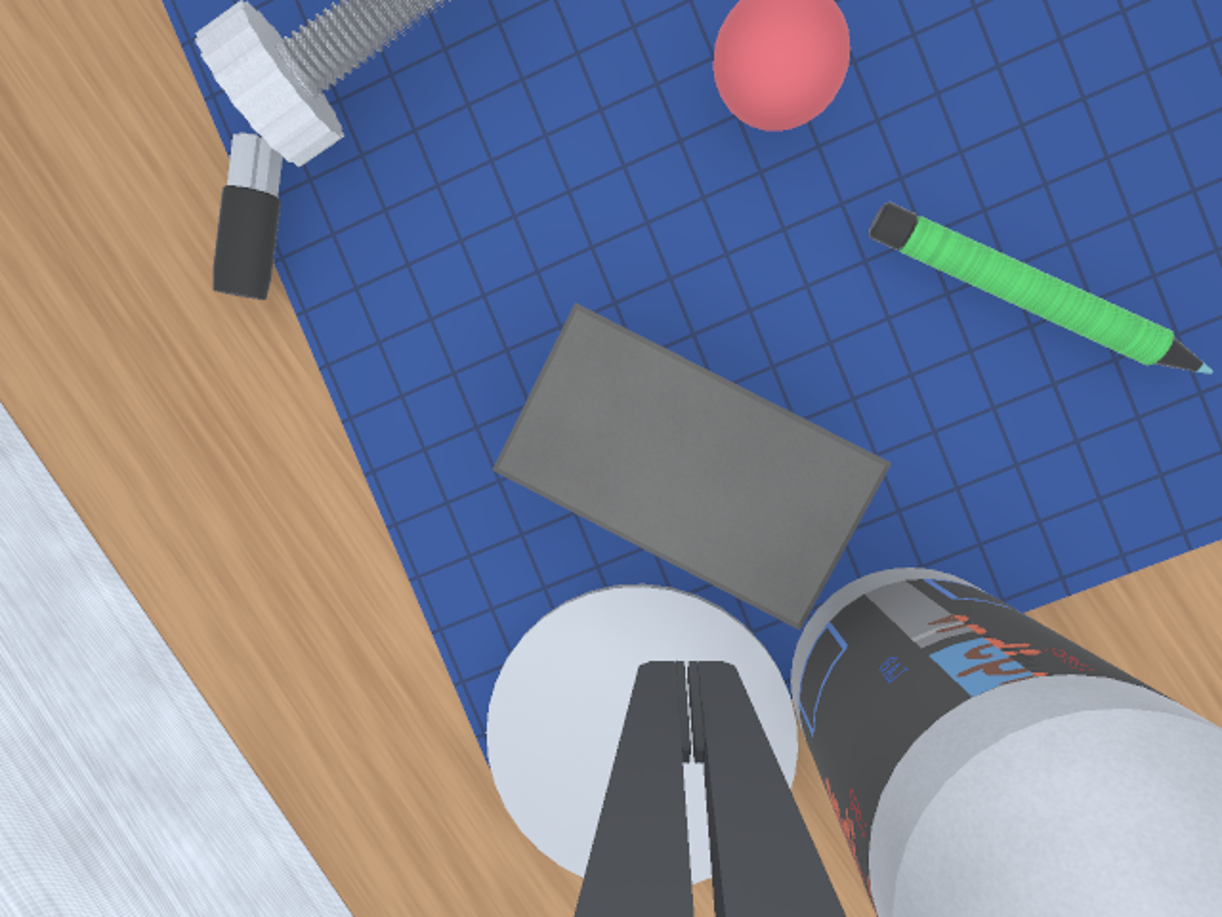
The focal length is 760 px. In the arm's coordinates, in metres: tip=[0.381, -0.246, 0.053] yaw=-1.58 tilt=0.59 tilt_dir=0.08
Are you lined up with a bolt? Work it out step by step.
Bolt: pixel (298, 65)
Going straight down, the gripper lands at: (681, 572)
Gap right in the picture ≈ -0.100 m
Gap up in the picture ≈ 0.139 m
Picture right, in the arm's axes = (cos(yaw), sin(yaw)) = (cos(-1.58), sin(-1.58)) = (-0.009, -1.000)
Picture up, in the arm's axes = (-sin(yaw), cos(yaw)) = (1.000, -0.009)
Move = gap right × picture right + gap up × picture up = -0.100 × (-0.009, -1.000) + 0.139 × (1.000, -0.009) = (0.140, 0.099) m
New position = tip + move = (0.381, -0.246) + (0.140, 0.099) = (0.521, -0.147) m
Length of the move = √(0.140² + 0.099²) = 0.171 m
Lined up (within 0.02 m)? 0.171 ≥ 0.02, so no
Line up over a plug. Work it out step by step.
Plug: pixel (249, 220)
Going straight down, the gripper lands at: (681, 572)
Gap right in the picture ≈ -0.121 m
Gap up in the picture ≈ 0.102 m
Picture right, in the arm's axes = (cos(yaw), sin(yaw)) = (cos(-1.58), sin(-1.58)) = (-0.009, -1.000)
Picture up, in the arm's axes = (-sin(yaw), cos(yaw)) = (1.000, -0.009)
Move = gap right × picture right + gap up × picture up = -0.121 × (-0.009, -1.000) + 0.102 × (1.000, -0.009) = (0.103, 0.120) m
New position = tip + move = (0.381, -0.246) + (0.103, 0.120) = (0.484, -0.126) m
Length of the move = √(0.103² + 0.120²) = 0.158 m
Lined up before moving (within 0.02 m)? 0.158 ≥ 0.02, so no
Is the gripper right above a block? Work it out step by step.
Block: pixel (690, 467)
Going straight down, the gripper lands at: (681, 572)
Gap right in the picture ≈ 0.002 m
Gap up in the picture ≈ 0.034 m
Picture right, in the arm's axes = (cos(yaw), sin(yaw)) = (cos(-1.58), sin(-1.58)) = (-0.009, -1.000)
Picture up, in the arm's axes = (-sin(yaw), cos(yaw)) = (1.000, -0.009)
Move = gap right × picture right + gap up × picture up = 0.002 × (-0.009, -1.000) + 0.034 × (1.000, -0.009) = (0.034, -0.002) m
New position = tip + move = (0.381, -0.246) + (0.034, -0.002) = (0.415, -0.248) m
Length of the move = √(0.034² + (-0.002)²) = 0.034 m
Lined up (within 0.02 m)? 0.034 ≥ 0.02, so no
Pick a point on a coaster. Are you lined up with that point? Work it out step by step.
Coaster: pixel (585, 705)
Going straight down, the gripper lands at: (681, 572)
Gap right in the picture ≈ -0.029 m
Gap up in the picture ≈ -0.039 m
Picture right, in the arm's axes = (cos(yaw), sin(yaw)) = (cos(-1.58), sin(-1.58)) = (-0.009, -1.000)
Picture up, in the arm's axes = (-sin(yaw), cos(yaw)) = (1.000, -0.009)
Move = gap right × picture right + gap up × picture up = -0.029 × (-0.009, -1.000) + (-0.039) × (1.000, -0.009) = (-0.039, 0.029) m
New position = tip + move = (0.381, -0.246) + (-0.039, 0.029) = (0.342, -0.217) m
Length of the move = √((-0.039)² + 0.029²) = 0.049 m
Lined up (within 0.02 m)? 0.049 ≥ 0.02, so no
